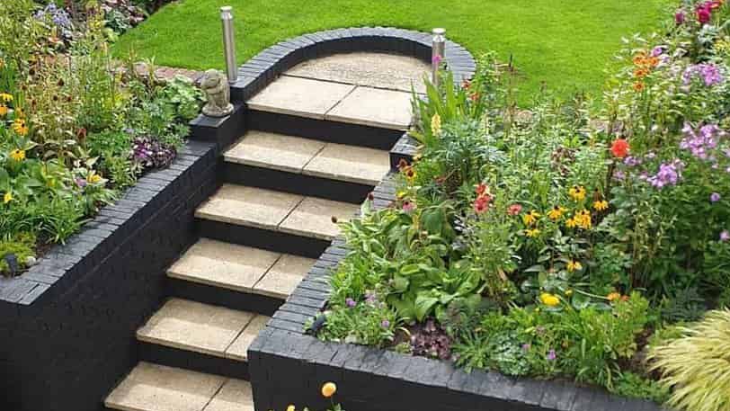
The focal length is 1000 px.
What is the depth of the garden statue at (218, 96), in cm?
612.1
